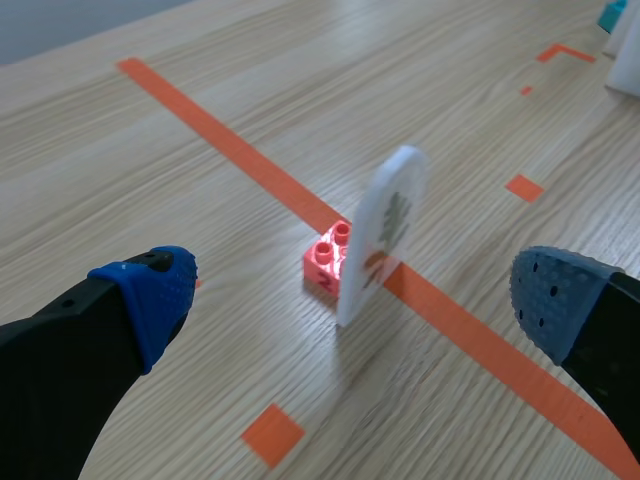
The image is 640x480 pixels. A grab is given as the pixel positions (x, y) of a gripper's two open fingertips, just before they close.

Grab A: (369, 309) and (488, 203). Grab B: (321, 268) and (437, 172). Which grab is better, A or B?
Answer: B

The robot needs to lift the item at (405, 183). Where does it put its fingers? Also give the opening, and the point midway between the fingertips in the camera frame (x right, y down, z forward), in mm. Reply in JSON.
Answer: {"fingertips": [[358, 198], [417, 233]], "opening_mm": 29, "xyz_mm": [27, -14, 165]}

